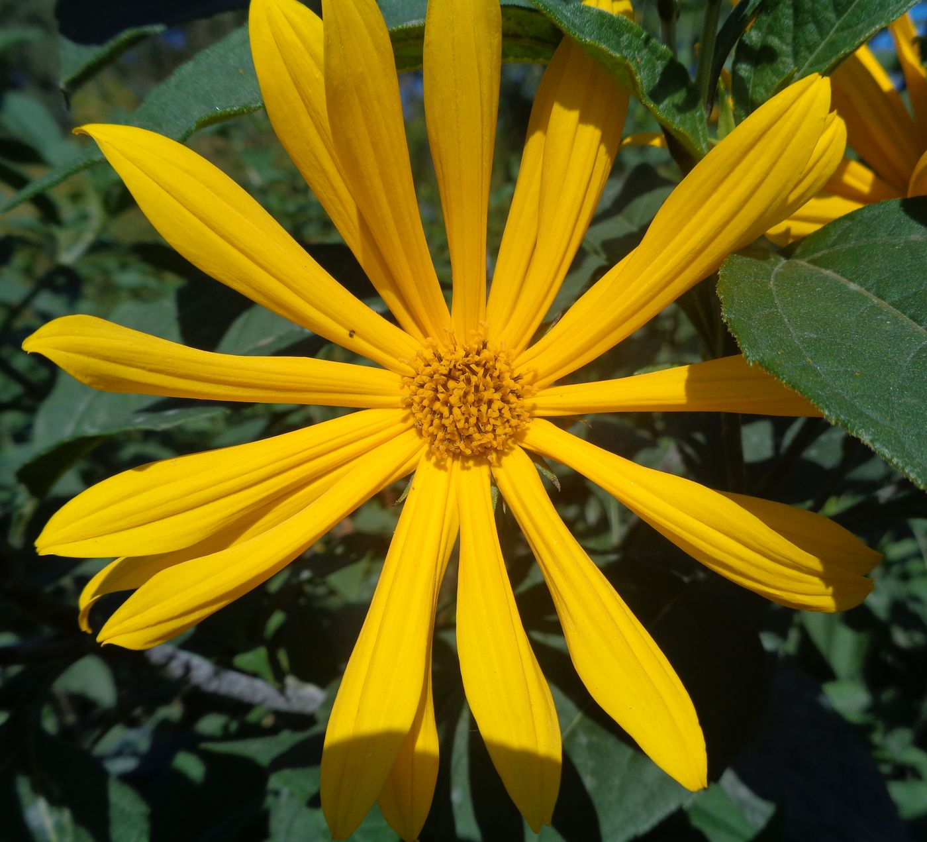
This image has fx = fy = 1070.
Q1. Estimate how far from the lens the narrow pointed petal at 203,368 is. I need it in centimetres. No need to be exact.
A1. Approximately 16 centimetres.

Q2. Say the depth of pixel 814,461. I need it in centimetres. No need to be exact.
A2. Its depth is about 21 centimetres.

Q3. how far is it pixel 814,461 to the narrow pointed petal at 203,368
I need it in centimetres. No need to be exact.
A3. The distance is about 12 centimetres.

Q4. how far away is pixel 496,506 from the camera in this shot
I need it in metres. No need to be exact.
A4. The camera is 0.17 metres from pixel 496,506.

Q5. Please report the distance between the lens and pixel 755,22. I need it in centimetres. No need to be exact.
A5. Looks like 14 centimetres.

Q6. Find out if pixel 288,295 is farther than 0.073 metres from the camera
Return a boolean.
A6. True

